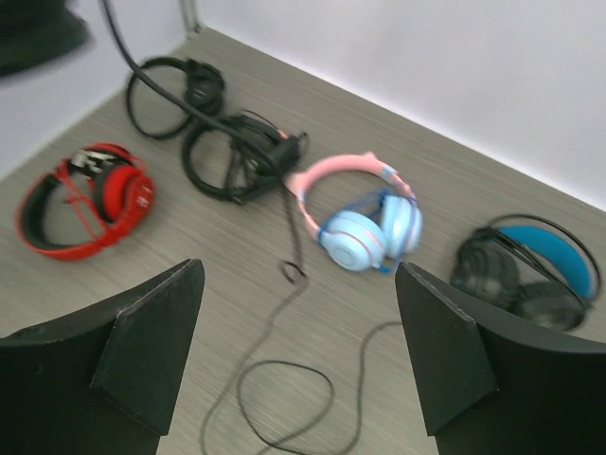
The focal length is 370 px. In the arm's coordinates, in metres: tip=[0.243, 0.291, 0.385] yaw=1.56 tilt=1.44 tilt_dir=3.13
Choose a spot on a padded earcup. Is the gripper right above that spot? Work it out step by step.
Padded earcup: pixel (352, 239)
Going straight down, the gripper lands at: (294, 399)
Gap right in the image ≈ 0.073 m
Gap up in the image ≈ 0.188 m
Image right, in the arm's axes = (cos(yaw), sin(yaw)) = (cos(1.56), sin(1.56)) = (0.011, 1.000)
Image up, in the arm's axes = (-sin(yaw), cos(yaw)) = (-1.000, 0.011)
Move = gap right * image right + gap up * image up = 0.073 * (0.011, 1.000) + 0.188 * (-1.000, 0.011) = (-0.187, 0.075) m
Goal = tip + move = (0.243, 0.291) + (-0.187, 0.075) = (0.056, 0.366) m
Distance to move = sqrt((-0.187)^2 + 0.075^2) = 0.201 m
Lined up (within 0.02 m)? 0.201 >= 0.02, so no
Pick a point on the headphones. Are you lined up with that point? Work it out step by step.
Headphones: pixel (120, 187)
Going straight down, the gripper lands at: (294, 399)
Gap right in the image ≈ -0.247 m
Gap up in the image ≈ 0.252 m
Image right, in the arm's axes = (cos(yaw), sin(yaw)) = (cos(1.56), sin(1.56)) = (0.011, 1.000)
Image up, in the arm's axes = (-sin(yaw), cos(yaw)) = (-1.000, 0.011)
Move = gap right * image right + gap up * image up = -0.247 * (0.011, 1.000) + 0.252 * (-1.000, 0.011) = (-0.255, -0.244) m
Goal = tip + move = (0.243, 0.291) + (-0.255, -0.244) = (-0.012, 0.047) m
Distance to move = sqrt((-0.255)^2 + (-0.244)^2) = 0.353 m
Lined up (within 0.02 m)? 0.353 >= 0.02, so no
